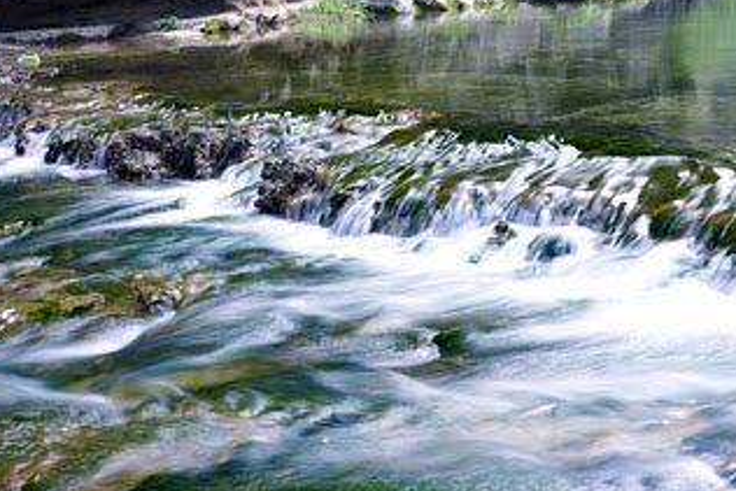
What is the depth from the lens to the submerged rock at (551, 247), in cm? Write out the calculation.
Edges: (528, 255), (571, 241)
Real size across the line of sight ~ 28.6 cm
Size in pixels = sqrt((571 - 528)**2 + (255 - 241)**2) = 45 px
Focal length ~ 1070 px
Distance from the camera = focal length * real size / size in pixels = 1070 * 28.6 / 45 = 680.0 cm
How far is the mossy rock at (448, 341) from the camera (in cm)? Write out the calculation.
Edges: (430, 340), (466, 340)
Real size across the line of sight ~ 19.0 cm
Size in pixels = 466 - 430 = 36 px
Distance from the camera = focal length * real size / size in pixels = 1070 * 19.0 / 36 = 564.7 cm
